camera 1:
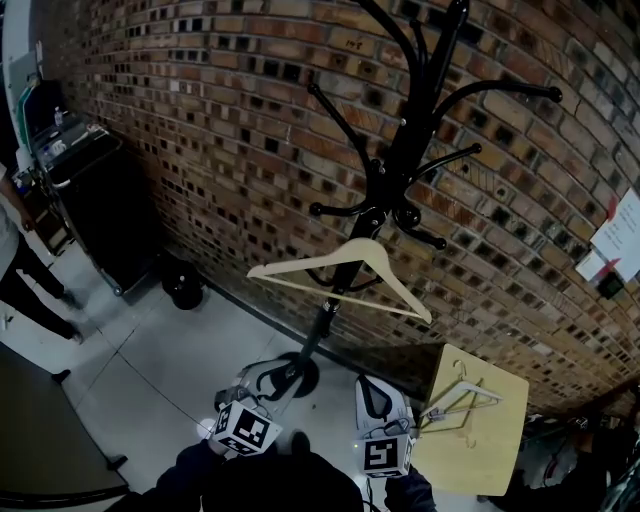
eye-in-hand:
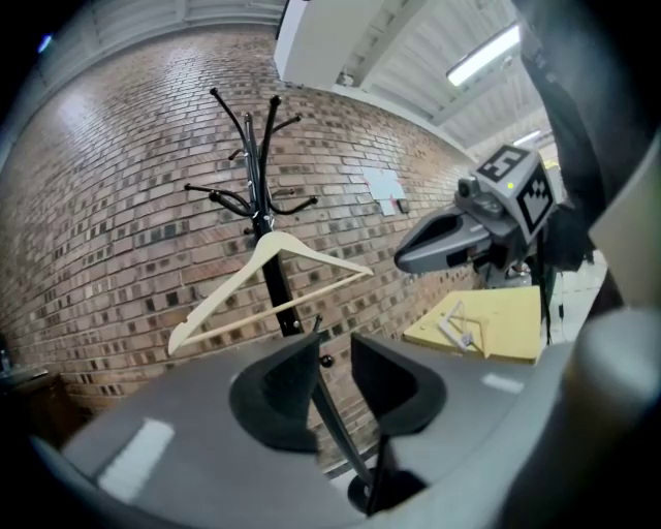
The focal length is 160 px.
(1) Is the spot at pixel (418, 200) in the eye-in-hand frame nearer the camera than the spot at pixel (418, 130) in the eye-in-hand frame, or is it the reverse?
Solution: spot at pixel (418, 200) in the eye-in-hand frame
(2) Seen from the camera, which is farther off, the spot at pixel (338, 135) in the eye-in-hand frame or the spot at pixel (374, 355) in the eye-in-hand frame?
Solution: spot at pixel (338, 135) in the eye-in-hand frame
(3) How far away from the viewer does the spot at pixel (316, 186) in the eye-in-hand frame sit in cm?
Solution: 66.2
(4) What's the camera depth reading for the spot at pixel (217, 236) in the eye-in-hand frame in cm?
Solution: 47.4
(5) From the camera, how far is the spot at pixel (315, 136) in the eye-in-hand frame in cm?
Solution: 70.4
